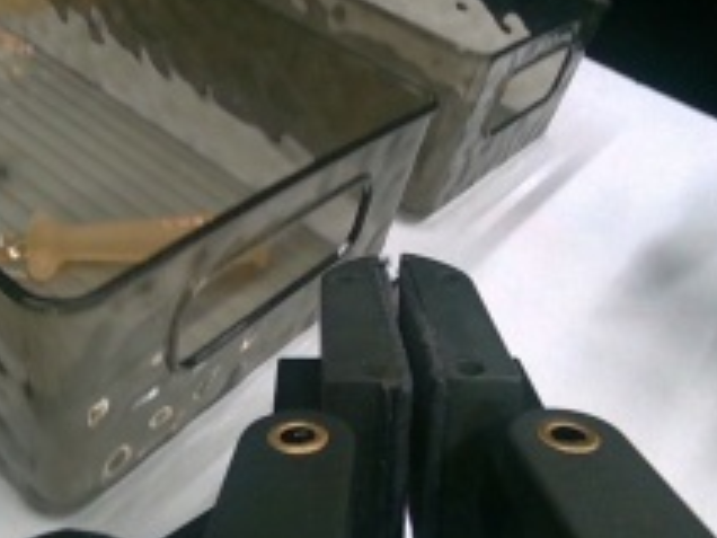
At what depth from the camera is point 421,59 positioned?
28.0 cm

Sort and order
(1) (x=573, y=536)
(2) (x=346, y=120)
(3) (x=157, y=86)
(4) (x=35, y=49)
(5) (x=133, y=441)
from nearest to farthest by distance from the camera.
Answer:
(1) (x=573, y=536), (5) (x=133, y=441), (2) (x=346, y=120), (3) (x=157, y=86), (4) (x=35, y=49)

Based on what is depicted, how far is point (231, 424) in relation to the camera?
0.711ft

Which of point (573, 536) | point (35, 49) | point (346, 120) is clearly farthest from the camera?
point (35, 49)

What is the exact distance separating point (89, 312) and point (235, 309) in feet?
0.256

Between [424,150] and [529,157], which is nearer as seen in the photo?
[424,150]

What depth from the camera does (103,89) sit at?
331 mm

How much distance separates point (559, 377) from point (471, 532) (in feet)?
0.646

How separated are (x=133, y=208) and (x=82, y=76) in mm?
97

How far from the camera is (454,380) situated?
0.078 meters

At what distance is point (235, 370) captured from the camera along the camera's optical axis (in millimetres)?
219

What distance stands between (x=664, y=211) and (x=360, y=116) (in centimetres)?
20.1

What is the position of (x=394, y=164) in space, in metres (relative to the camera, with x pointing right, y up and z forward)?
(0.011, 0.033, 0.235)

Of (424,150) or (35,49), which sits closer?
(424,150)

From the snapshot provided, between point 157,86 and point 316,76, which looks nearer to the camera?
point 316,76

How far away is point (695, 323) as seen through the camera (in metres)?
0.316

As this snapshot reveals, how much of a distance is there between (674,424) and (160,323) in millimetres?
193

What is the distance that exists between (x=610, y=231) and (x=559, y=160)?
2.29 inches

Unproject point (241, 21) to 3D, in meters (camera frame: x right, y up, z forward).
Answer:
(-0.043, 0.091, 0.269)

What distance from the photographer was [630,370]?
0.928 ft

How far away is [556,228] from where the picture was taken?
34.5 centimetres

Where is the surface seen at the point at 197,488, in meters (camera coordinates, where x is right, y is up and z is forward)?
(-0.044, -0.060, 0.198)

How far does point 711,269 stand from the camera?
0.352 m
